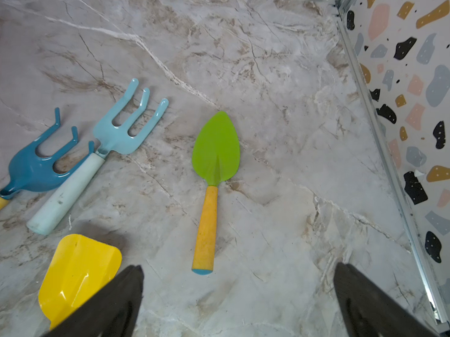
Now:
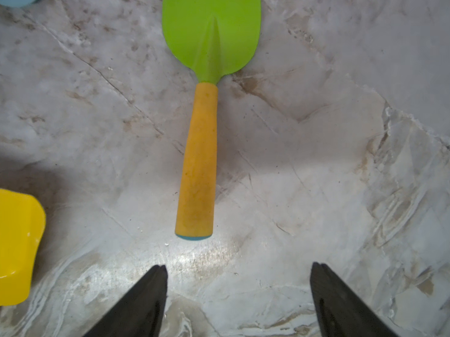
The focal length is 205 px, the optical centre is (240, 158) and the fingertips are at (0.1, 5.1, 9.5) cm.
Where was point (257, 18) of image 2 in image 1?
[238, 153]
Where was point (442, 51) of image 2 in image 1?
[341, 165]
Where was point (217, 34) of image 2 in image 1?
[218, 162]
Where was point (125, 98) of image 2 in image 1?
[168, 194]
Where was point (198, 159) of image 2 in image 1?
[206, 225]
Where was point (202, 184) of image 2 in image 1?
[208, 239]
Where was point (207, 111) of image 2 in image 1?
[212, 200]
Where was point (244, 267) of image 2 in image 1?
[233, 306]
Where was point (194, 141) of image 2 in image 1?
[204, 216]
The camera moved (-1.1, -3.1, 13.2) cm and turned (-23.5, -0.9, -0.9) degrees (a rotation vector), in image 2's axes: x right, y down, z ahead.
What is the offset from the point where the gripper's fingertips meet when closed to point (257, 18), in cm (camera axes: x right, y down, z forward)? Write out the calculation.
Match in image 1: (238, 153)
Lens distortion: small, but non-square pixels can throw off triangulation
Estimated depth ≈ 15.4 cm
Right of the camera ≈ 1.3 cm
Down from the camera ≈ -9.9 cm
Offset = (right, down, depth) - fingertips = (1.3, -9.9, 15.4) - (0.1, 5.1, 9.5) = (1.2, -15.0, 5.9) cm
Between the fingers? no
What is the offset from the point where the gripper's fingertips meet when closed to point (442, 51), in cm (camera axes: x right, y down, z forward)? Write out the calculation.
Match in image 1: (341, 165)
Lens distortion: small
Without the rotation = (341, 165) rotated by (23.5, 0.9, 0.9) degrees = (353, 79)
Parallax in x = 353 - 442 = -89 px
Pixels from centre = 353 - 240 = 113 px
Depth = (focal length · move right - pixels from centre · move ahead) / parallax = (205 · (-1.1) - 113 · 13.2) / (-89) = (-225.5 - 1491.6) / (-89) = -1717.1 / (-89) = 19.3 cm
Right of the camera ≈ 19.1 cm
Down from the camera ≈ -9.5 cm
Offset = (right, down, depth) - fingertips = (19.1, -9.5, 19.3) - (0.1, 5.1, 9.5) = (19.0, -14.6, 9.8) cm
Between the fingers? no
